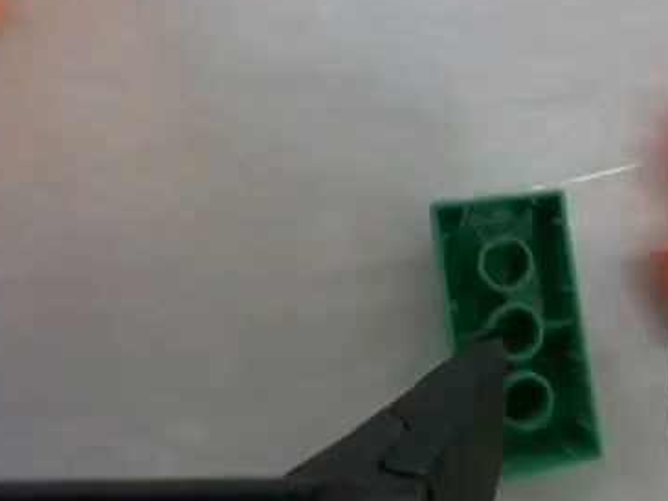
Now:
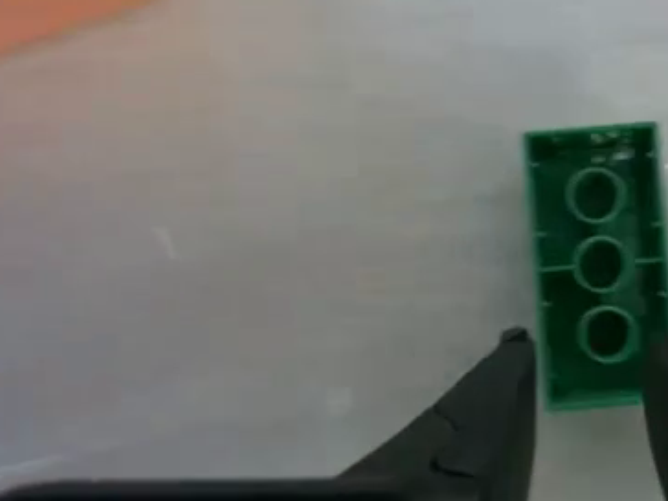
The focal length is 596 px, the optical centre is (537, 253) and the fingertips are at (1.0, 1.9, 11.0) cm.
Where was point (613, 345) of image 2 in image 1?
[530, 413]
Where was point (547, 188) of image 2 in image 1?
[456, 257]
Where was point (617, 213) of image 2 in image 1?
[528, 280]
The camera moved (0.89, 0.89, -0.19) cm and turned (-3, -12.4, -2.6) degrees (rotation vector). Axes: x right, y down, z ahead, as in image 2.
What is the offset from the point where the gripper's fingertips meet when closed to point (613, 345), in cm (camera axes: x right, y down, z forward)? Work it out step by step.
Same point in image 1: (530, 413)
Lens distortion: small
With the camera's turn undone = (530, 413) rotated by (3, 12.4, 2.6) degrees = (653, 385)
Disparity in x = 653 - 613 = 40 px
Pixels from centre = 653 - 537 = 116 px
Depth = (focal length · move right - pixels from centre · move ahead) / disparity = (596 · 0.89 - 116 · (-0.19)) / 40 = (530.44 - (-22.04)) / 40 = 552.48 / 40 = 13.8 cm
Right of the camera = (x - centre x) · depth / focal length = (613 - 537) · 13.8 / 596 = 1.8 cm
Down from the camera = (y - centre y) · depth / focal length = (345 - 253) · 13.8 / 596 = 2.1 cm
Offset = (right, down, depth) - fingertips = (1.8, 2.1, 13.8) - (1.0, 1.9, 11.0) = (0.8, 0.2, 2.8) cm
Is that point where the fingertips would close? no
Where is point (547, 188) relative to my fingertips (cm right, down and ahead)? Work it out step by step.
Same point in image 1: (456, 257)
Lens distortion: small
With the camera's turn undone = (456, 257) rotated by (3, 12.4, 2.6) degrees = (586, 225)
Disparity in x = 586 - 547 = 39 px
Pixels from centre = 586 - 537 = 49 px
Depth = (focal length · move right - pixels from centre · move ahead) / disparity = (596 · 0.89 - 49 · (-0.19)) / 39 = (530.44 - (-9.31)) / 39 = 539.75 / 39 = 13.8 cm
Right of the camera = (x - centre x) · depth / focal length = (547 - 537) · 13.8 / 596 = 0.2 cm
Down from the camera = (y - centre y) · depth / focal length = (188 - 253) · 13.8 / 596 = -1.5 cm
Offset = (right, down, depth) - fingertips = (0.2, -1.5, 13.8) - (1.0, 1.9, 11.0) = (-0.8, -3.4, 2.8) cm
Is that point where the fingertips would close? no
